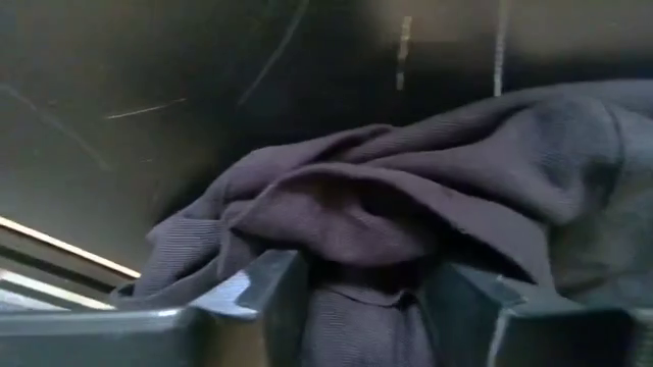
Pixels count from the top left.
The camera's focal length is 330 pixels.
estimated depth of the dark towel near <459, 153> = 78 millimetres.
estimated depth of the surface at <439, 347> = 85 millimetres.
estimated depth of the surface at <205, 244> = 89 millimetres.
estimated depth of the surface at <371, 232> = 81 millimetres.
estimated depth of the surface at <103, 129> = 86 millimetres.
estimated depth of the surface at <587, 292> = 95 millimetres.
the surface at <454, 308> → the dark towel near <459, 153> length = 36 millimetres.
